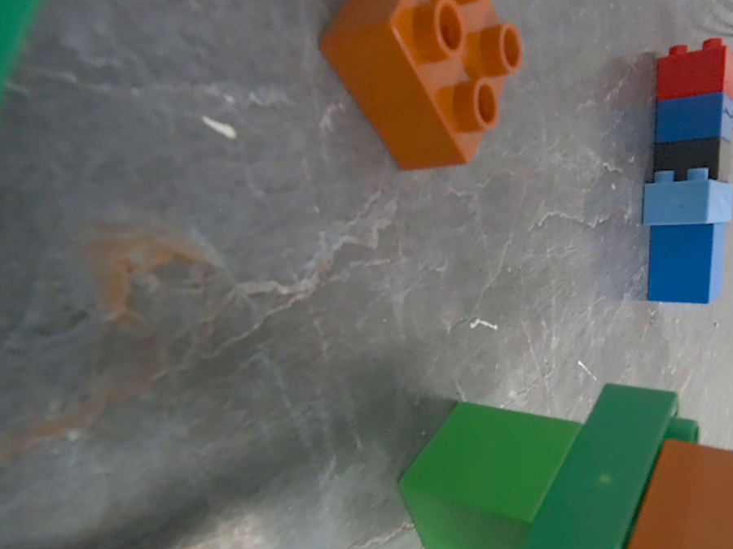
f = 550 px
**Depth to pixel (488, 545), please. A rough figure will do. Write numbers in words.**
One hundred twenty millimetres

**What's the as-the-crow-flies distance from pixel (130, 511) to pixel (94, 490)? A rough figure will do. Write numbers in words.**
Seven millimetres

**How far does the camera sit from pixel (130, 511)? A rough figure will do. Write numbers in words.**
Eighty-nine millimetres

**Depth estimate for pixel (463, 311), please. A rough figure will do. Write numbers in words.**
One hundred fifty-two millimetres

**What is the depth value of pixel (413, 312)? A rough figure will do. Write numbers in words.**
One hundred thirty-seven millimetres

